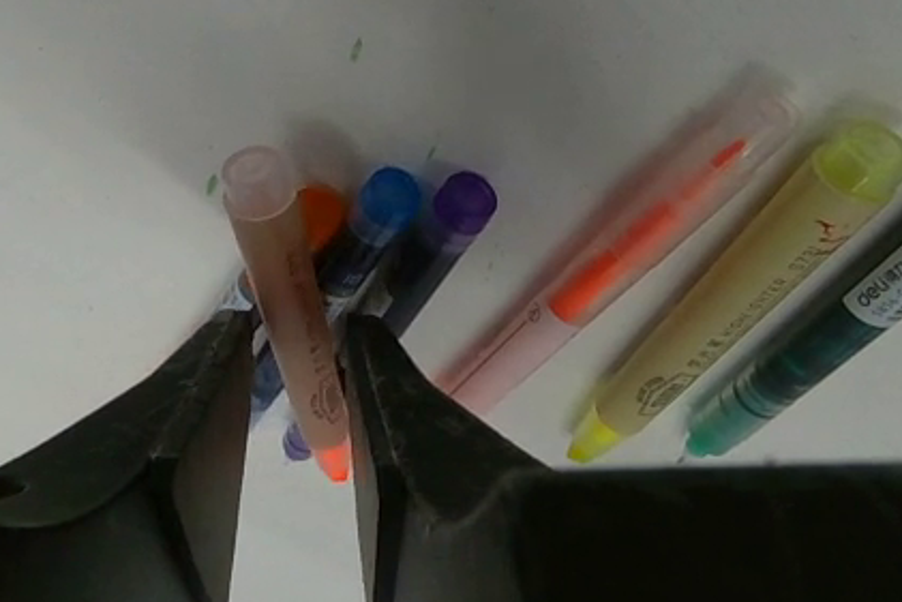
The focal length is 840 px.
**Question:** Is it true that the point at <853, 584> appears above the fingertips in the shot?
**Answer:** no

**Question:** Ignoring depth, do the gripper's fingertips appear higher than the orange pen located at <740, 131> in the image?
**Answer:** no

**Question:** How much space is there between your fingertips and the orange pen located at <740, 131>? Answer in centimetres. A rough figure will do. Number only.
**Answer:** 8

